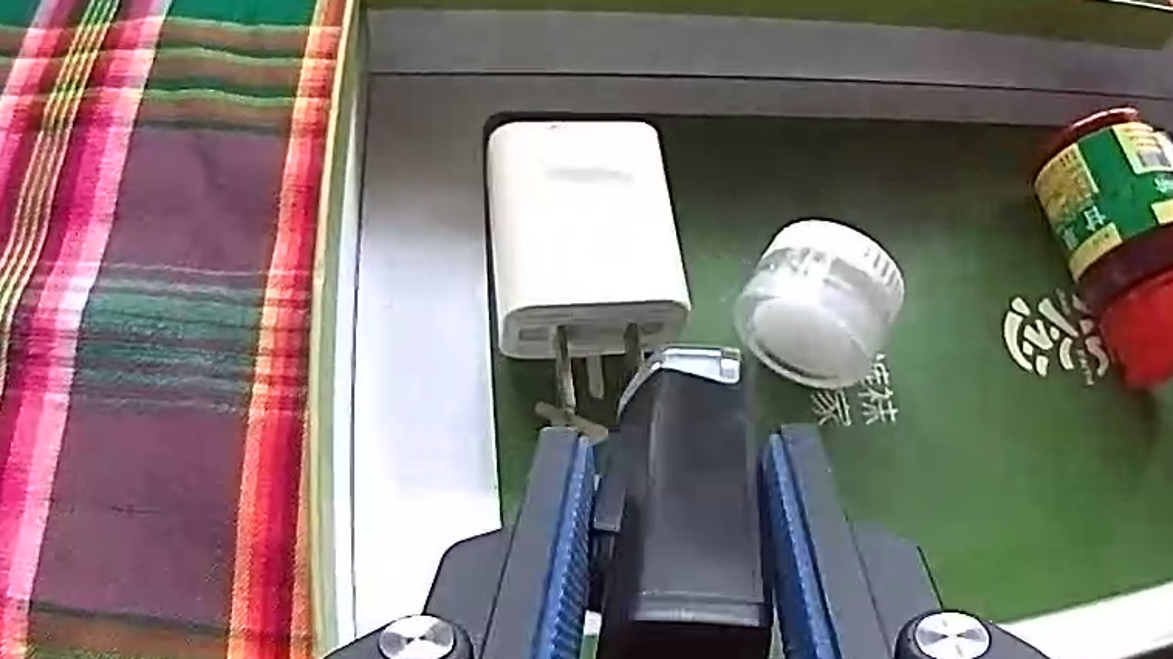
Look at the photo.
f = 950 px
**Suppose a gust pushed the white charger leftward in the camera's view. Would that bring it nearer to the red-capped bottle located at (1128, 245) side to side?**
no

**Which side of the white charger would I tap, left or right as seen in the image, to move it closer to the red-capped bottle located at (1128, 245)?**
left

